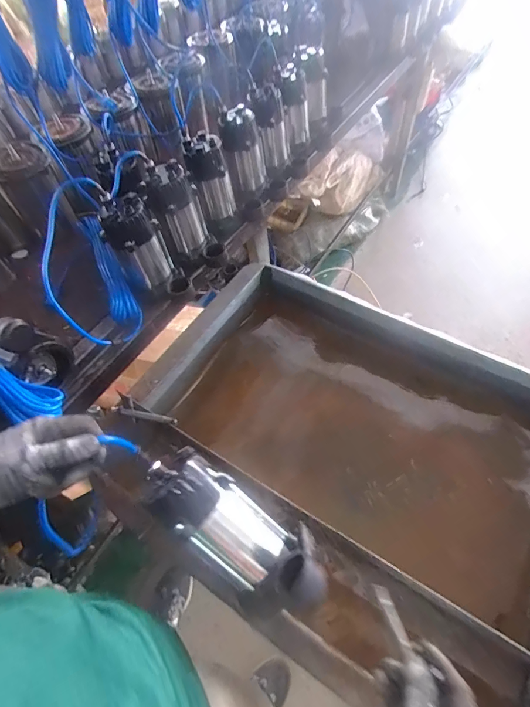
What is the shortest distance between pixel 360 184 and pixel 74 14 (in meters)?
1.338

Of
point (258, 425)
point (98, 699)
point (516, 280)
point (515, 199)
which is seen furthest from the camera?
point (515, 199)

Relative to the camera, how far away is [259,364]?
2.968 feet

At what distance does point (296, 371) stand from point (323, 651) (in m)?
0.526

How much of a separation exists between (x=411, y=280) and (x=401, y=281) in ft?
0.139

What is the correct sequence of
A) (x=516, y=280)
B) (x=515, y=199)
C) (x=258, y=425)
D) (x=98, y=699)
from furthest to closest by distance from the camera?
(x=515, y=199)
(x=516, y=280)
(x=258, y=425)
(x=98, y=699)

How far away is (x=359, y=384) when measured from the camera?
2.797 ft

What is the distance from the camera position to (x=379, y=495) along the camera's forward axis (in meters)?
0.780

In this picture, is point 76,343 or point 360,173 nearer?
point 76,343

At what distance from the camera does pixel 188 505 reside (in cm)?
44.5

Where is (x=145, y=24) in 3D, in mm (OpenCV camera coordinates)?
(-313, -858, 1005)

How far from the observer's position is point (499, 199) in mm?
1949

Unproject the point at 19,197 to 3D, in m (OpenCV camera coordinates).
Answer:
(-0.573, -0.364, 0.896)

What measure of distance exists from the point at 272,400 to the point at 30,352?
487 millimetres

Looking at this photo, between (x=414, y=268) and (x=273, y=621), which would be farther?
(x=414, y=268)

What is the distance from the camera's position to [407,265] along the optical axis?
1.836m

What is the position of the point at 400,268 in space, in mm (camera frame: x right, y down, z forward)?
(645, -403, 1830)

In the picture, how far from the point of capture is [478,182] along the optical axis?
2035 mm

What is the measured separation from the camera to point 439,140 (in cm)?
220.2

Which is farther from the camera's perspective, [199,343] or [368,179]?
[368,179]

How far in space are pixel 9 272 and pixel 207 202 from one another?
20.13 inches

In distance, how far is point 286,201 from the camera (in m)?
1.767

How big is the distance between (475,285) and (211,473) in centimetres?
166.4
